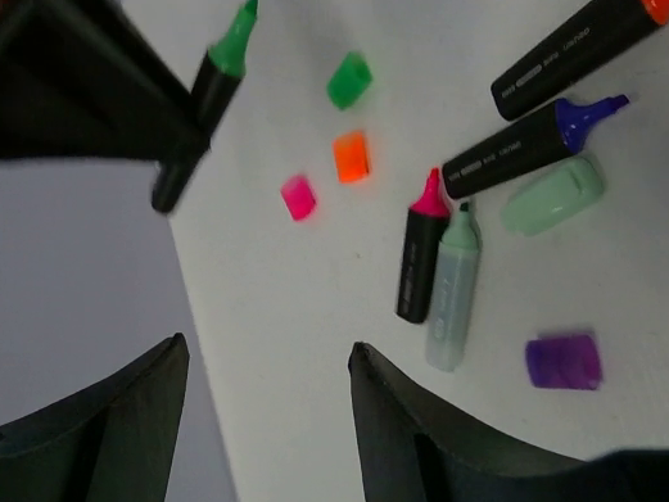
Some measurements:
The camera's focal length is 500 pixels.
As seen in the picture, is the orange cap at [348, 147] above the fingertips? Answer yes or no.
yes
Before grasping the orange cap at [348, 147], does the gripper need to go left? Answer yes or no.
no
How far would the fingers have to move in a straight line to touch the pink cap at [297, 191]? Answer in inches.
11.4 inches
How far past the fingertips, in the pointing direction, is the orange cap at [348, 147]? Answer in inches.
9.0 inches
